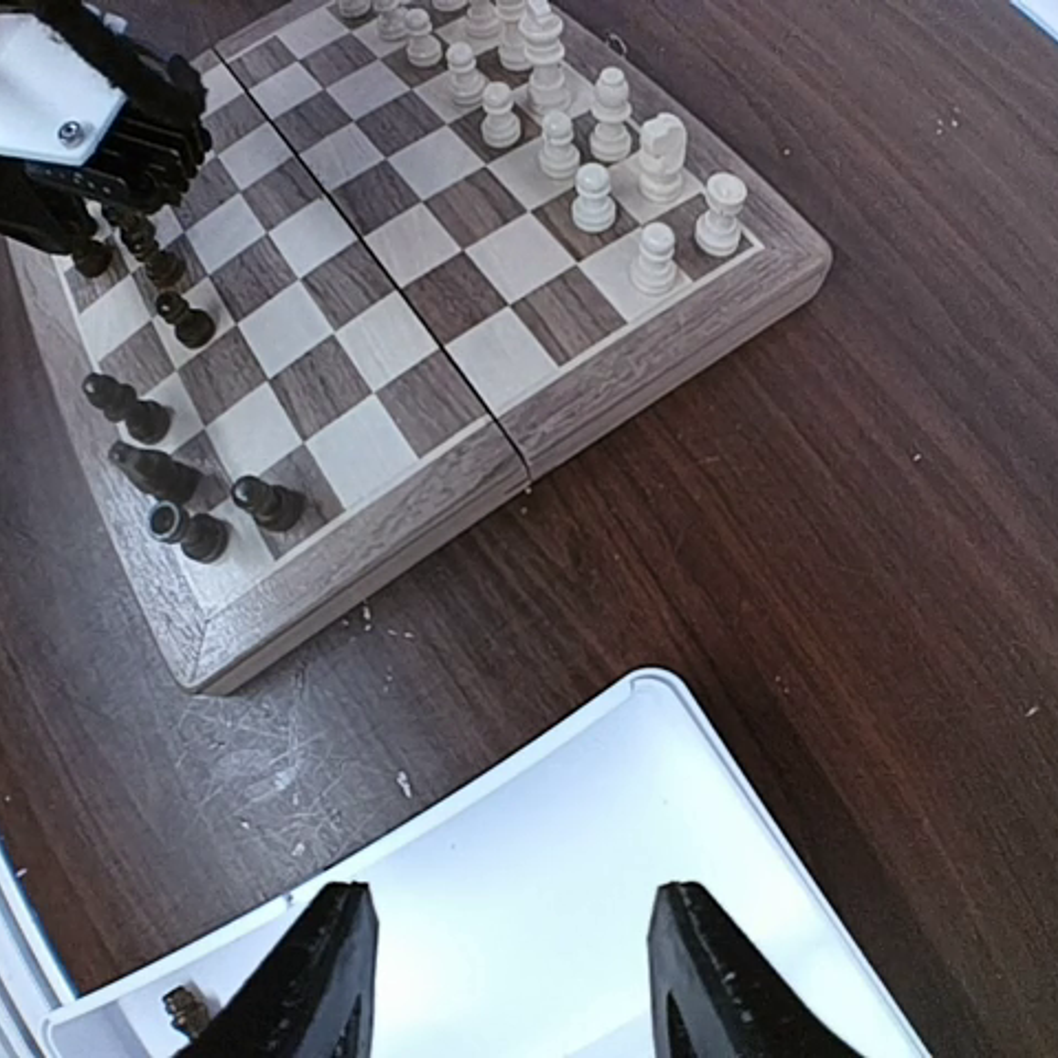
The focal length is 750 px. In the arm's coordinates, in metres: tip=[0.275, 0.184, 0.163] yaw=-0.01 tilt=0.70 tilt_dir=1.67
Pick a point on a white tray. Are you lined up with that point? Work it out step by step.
White tray: pixel (534, 858)
Going straight down, the gripper lands at: (557, 811)
Error right in the image ≈ -0.009 m
Error up in the image ≈ -0.017 m
Image right, in the arm's axes = (cos(yaw), sin(yaw)) = (cos(-0.01), sin(-0.01)) = (1.000, -0.010)
Image up, in the arm's axes = (-sin(yaw), cos(yaw)) = (0.010, 1.000)
Move = error right * image right + error up * image up = -0.009 * (1.000, -0.010) + (-0.017) * (0.010, 1.000) = (-0.009, -0.017) m
New position = tip + move = (0.275, 0.184) + (-0.009, -0.017) = (0.266, 0.167) m
Length of the move = sqrt((-0.009)^2 + (-0.017)^2) = 0.019 m
Lined up (within 0.02 m)? 0.019 < 0.02, so yes
